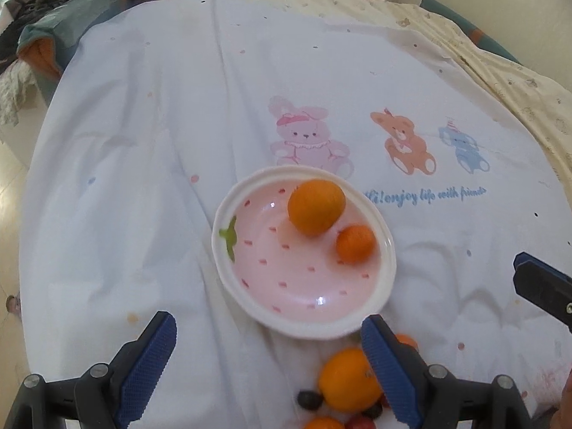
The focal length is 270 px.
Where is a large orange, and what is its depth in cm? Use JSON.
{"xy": [348, 386], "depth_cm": 19.5}
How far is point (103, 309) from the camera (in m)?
0.204
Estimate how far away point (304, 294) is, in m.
0.264
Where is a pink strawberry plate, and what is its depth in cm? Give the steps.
Pixel: (288, 279)
Opposite edges: (228, 193), (378, 311)
Size in pixels = sqrt((378 - 228)^2 + (311 - 193)^2) = 191 px
Actual size: about 19.5 cm
Distance = focal length * actual size / size in pixels = 270 * 19.5 / 191 = 27.6 cm
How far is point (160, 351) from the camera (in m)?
0.093
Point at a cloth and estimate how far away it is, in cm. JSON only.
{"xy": [162, 123], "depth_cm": 31.1}
